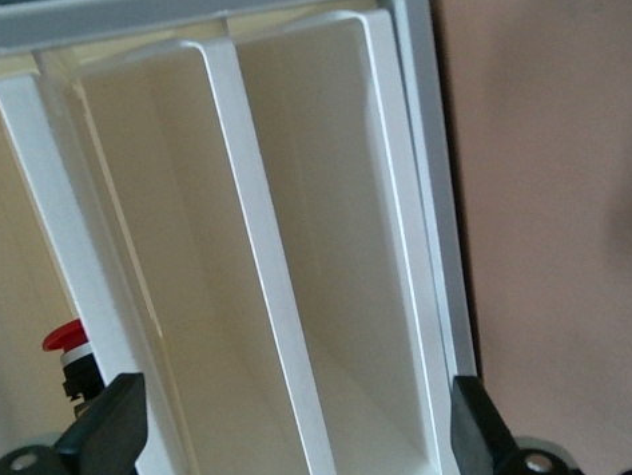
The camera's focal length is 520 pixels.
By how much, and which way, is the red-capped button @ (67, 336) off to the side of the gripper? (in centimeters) Should be 11 cm left.
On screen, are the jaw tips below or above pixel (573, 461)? In the photo, the jaw tips are above pixel (573, 461).
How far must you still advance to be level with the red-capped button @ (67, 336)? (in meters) That'd be 0.07 m.
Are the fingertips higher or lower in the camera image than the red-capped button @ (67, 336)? The fingertips are lower in the camera image.
